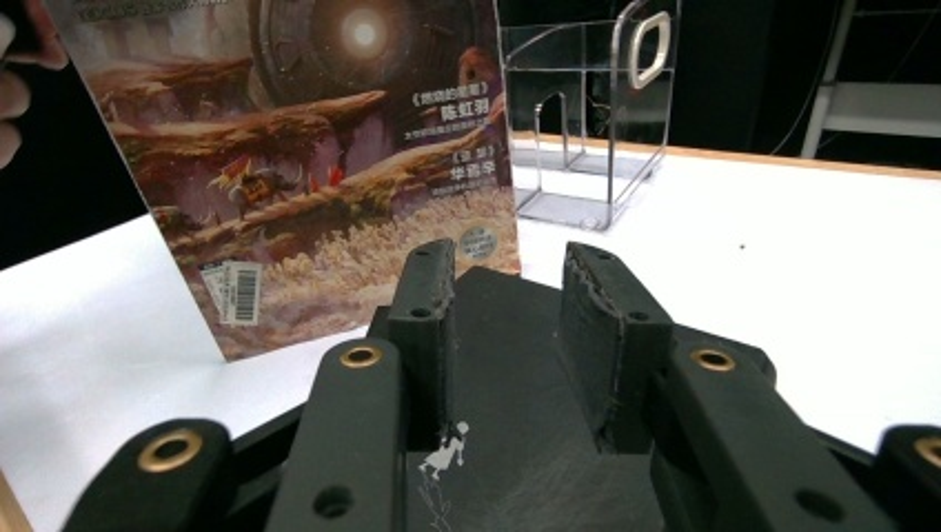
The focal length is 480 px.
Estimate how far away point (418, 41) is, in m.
0.236
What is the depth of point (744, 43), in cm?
144.4
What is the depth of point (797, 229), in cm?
32.6
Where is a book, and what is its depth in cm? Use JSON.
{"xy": [305, 118], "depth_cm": 23.7}
